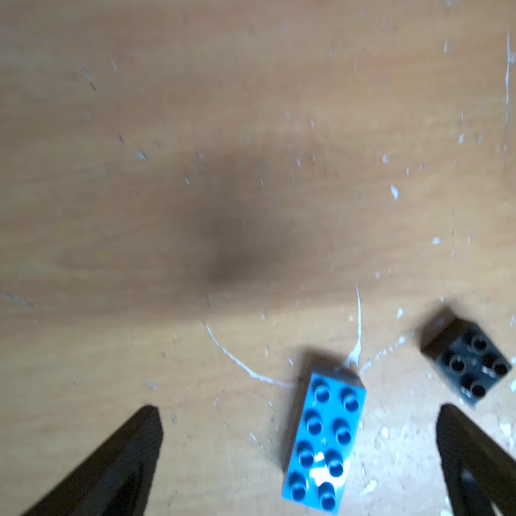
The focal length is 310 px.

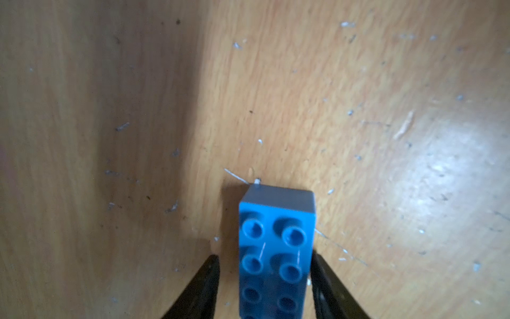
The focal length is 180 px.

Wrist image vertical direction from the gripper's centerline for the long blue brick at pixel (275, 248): Up
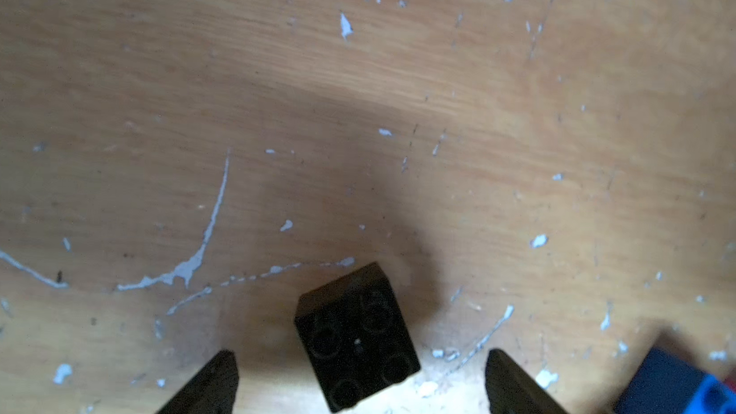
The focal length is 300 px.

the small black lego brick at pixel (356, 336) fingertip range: 1.1 centimetres
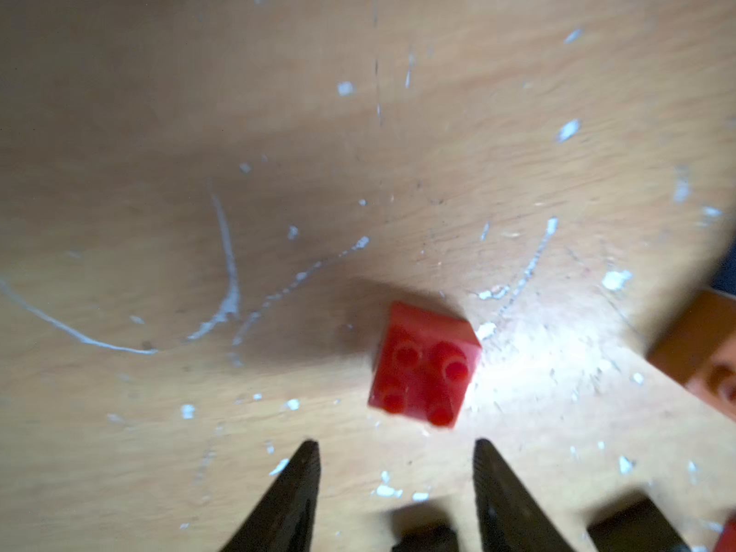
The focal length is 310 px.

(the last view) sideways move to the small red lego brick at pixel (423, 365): 1.1 centimetres right
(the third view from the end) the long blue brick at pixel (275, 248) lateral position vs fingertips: 0.6 centimetres right
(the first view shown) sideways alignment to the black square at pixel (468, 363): 9.9 centimetres right
